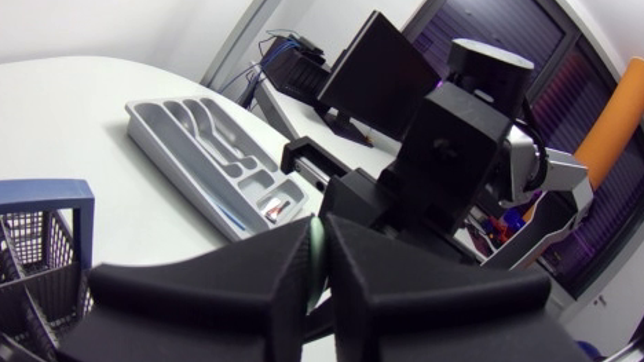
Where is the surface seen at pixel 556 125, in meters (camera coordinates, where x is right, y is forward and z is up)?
(1.632, 1.698, 0.326)

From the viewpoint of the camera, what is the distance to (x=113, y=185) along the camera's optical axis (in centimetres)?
38.7

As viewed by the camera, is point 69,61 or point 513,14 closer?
point 69,61

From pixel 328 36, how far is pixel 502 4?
3.815 ft

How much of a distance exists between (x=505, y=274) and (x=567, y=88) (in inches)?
92.59

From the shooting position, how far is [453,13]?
157.4cm

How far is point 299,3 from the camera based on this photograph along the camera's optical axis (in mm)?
1454

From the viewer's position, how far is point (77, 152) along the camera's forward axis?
38.0 centimetres

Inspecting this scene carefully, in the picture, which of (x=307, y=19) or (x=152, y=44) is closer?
(x=152, y=44)

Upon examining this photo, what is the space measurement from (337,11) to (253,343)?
173.4 centimetres

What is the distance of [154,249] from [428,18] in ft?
6.032

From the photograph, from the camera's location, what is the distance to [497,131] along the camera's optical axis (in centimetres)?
16.0

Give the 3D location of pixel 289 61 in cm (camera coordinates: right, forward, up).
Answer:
(-11.1, 100.8, 40.8)

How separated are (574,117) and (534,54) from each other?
561mm

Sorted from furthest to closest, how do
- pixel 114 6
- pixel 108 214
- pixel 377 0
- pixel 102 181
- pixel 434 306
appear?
pixel 377 0
pixel 114 6
pixel 102 181
pixel 108 214
pixel 434 306

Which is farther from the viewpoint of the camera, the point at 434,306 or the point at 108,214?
the point at 108,214

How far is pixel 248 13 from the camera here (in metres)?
0.658

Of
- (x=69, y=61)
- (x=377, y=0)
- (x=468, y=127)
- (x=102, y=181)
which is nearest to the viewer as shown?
(x=468, y=127)

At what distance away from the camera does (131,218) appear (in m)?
0.368

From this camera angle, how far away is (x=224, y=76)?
0.723m

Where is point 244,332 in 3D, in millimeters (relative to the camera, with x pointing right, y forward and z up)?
(-12, 45, -25)

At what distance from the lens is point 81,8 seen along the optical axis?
499 millimetres

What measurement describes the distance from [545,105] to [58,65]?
2.444 meters
